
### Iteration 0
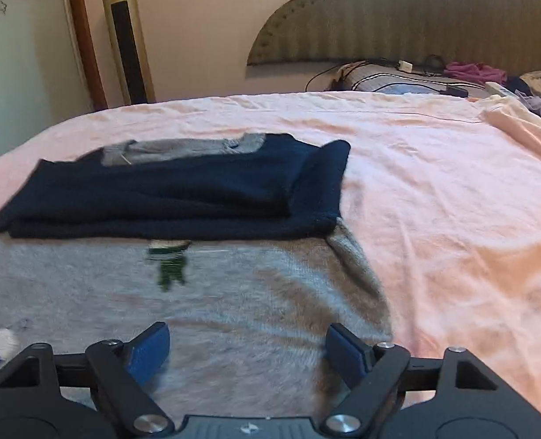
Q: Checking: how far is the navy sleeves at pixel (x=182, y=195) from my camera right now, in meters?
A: 0.275
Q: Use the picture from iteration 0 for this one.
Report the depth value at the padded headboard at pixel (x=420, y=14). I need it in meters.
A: 1.073

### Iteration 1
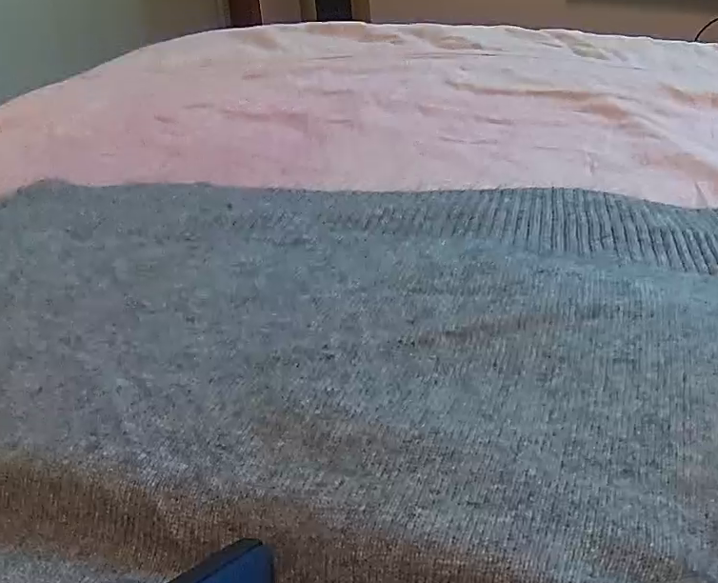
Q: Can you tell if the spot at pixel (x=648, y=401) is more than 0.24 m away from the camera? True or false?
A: False
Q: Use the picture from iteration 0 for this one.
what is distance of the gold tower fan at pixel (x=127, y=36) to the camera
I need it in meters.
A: 1.037
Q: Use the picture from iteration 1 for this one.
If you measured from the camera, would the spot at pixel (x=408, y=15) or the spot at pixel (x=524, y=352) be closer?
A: spot at pixel (x=524, y=352)
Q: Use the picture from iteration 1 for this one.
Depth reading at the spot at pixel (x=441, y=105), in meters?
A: 0.438
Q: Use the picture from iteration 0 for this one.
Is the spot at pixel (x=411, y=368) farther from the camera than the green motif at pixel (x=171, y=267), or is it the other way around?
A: green motif at pixel (x=171, y=267)
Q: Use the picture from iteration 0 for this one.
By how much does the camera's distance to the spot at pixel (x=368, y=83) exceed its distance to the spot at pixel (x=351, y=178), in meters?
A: 0.610
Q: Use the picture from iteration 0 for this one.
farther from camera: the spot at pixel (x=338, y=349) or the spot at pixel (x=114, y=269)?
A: spot at pixel (x=114, y=269)
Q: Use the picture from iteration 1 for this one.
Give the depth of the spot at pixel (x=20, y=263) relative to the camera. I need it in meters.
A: 0.279
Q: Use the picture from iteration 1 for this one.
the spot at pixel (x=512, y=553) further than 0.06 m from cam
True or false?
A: True
